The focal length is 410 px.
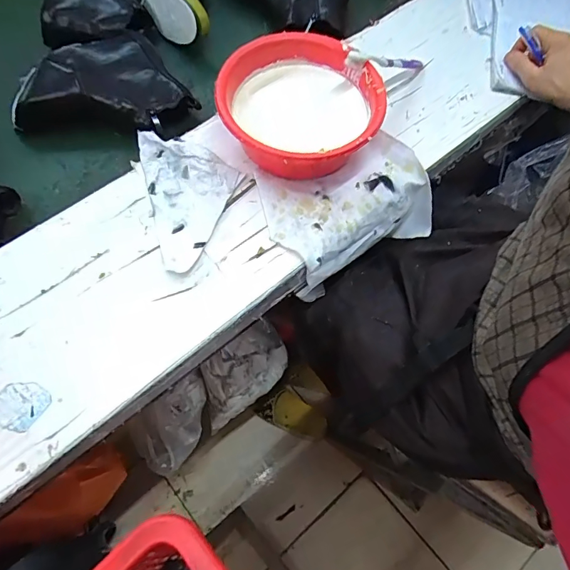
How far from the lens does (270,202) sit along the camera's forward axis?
1.613 ft

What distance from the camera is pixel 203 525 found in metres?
1.02

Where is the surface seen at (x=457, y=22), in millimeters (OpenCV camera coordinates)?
(268, -408, 639)

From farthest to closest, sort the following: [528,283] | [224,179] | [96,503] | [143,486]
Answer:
[143,486] > [96,503] > [224,179] > [528,283]

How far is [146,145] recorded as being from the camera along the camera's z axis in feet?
1.67

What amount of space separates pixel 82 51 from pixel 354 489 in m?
1.07

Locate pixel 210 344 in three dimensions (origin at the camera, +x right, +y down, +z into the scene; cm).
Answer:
(-8.0, 6.3, 44.1)

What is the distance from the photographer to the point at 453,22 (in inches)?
25.15

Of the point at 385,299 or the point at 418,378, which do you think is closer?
the point at 418,378

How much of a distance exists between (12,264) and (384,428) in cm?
46.5

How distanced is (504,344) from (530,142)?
58.8 centimetres

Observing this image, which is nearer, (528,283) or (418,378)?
(528,283)

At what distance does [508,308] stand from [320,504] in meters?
0.94

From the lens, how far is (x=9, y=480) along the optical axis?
0.37 metres

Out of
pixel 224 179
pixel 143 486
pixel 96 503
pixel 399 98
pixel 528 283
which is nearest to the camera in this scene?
pixel 528 283

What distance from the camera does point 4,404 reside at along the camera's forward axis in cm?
39.7

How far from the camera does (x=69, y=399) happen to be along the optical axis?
0.40 meters

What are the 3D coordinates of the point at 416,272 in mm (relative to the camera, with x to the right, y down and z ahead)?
(171, -17, 537)

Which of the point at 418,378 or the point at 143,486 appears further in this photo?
the point at 143,486

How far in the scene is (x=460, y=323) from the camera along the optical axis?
0.42m

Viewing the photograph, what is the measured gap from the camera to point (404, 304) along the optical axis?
1.662 ft

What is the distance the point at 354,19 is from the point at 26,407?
689 mm

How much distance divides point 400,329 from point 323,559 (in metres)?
0.80
